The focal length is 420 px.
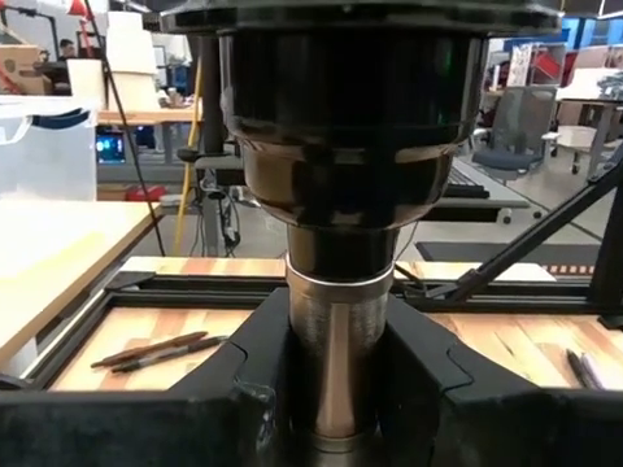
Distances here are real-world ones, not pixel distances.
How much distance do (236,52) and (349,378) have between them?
0.06 metres

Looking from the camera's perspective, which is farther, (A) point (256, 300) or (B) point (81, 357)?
(A) point (256, 300)

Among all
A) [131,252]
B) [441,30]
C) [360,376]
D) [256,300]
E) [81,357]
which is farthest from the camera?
[131,252]

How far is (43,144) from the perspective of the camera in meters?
0.70

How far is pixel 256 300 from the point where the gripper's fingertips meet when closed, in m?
0.39

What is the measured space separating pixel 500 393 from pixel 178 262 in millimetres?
550

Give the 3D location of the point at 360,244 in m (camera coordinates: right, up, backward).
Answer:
(0.008, -0.002, -0.073)

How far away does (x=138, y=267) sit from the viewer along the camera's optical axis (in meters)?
0.55

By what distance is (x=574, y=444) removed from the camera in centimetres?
3.9

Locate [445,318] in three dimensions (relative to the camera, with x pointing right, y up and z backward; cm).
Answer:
(15.6, -9.9, -49.5)

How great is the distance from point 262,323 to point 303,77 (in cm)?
4.7

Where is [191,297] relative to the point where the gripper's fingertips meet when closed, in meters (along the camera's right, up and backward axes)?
(-0.146, -0.054, -0.374)

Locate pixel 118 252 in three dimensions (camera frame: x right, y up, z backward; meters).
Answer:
(-0.273, -0.027, -0.582)

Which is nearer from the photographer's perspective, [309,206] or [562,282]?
[309,206]

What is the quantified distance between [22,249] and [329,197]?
2.012 ft

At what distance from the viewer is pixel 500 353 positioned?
17.60 inches

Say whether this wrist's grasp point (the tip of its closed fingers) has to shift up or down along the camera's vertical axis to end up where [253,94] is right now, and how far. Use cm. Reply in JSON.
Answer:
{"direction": "up", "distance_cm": 4.1}

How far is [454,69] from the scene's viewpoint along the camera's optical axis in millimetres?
60

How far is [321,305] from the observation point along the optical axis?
76 mm

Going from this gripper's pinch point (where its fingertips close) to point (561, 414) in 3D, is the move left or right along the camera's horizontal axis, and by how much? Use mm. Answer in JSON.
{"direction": "right", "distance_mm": 18}

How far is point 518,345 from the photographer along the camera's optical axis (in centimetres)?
46.1

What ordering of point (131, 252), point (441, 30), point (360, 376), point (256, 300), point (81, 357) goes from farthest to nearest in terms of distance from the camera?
point (131, 252) > point (256, 300) > point (81, 357) > point (360, 376) > point (441, 30)

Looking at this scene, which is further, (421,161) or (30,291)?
(30,291)

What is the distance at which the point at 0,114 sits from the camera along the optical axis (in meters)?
0.62

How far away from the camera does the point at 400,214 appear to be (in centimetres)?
6.8

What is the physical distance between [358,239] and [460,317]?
0.47m
